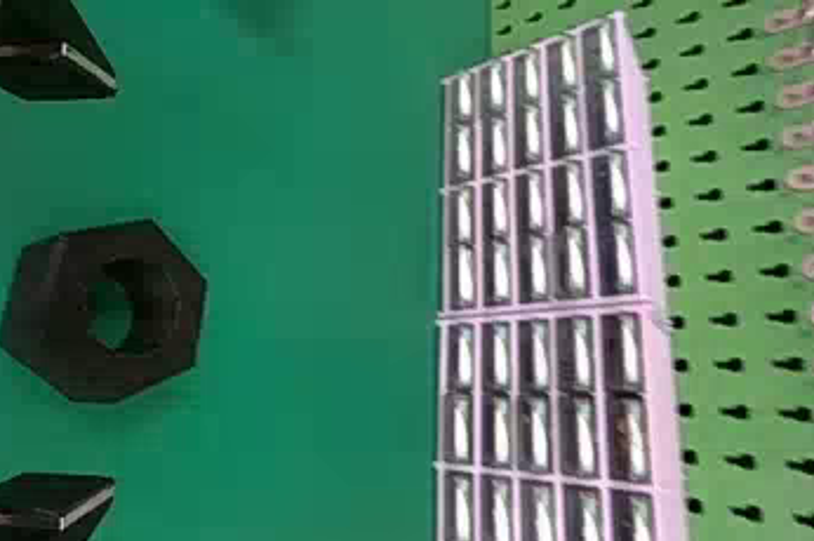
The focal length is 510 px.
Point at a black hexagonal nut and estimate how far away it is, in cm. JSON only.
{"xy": [125, 252], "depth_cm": 25.6}
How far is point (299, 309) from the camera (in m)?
0.429
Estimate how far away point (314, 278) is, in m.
0.447
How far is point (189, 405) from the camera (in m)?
0.337
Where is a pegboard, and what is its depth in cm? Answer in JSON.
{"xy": [770, 462], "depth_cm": 50.9}
